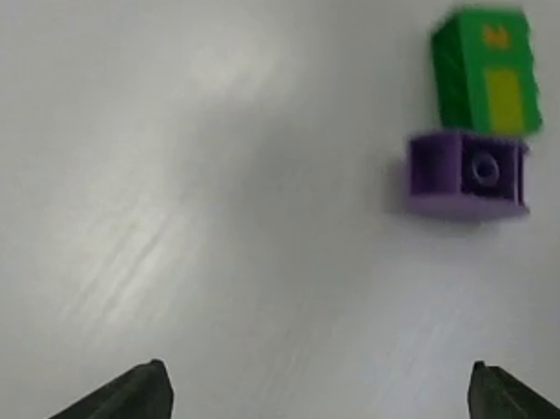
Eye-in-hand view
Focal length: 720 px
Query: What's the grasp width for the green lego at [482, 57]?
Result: 1.9 in
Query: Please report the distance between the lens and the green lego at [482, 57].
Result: 13.6 in
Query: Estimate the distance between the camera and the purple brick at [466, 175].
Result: 12.9 in
